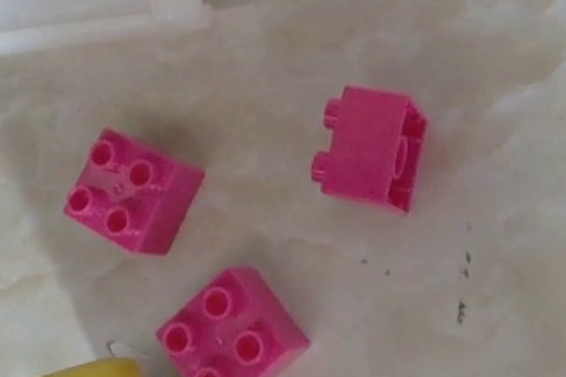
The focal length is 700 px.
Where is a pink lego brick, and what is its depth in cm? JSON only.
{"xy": [232, 340], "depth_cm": 20.4}
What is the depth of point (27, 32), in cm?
22.9
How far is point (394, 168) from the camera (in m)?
0.19
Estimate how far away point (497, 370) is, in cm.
20.3
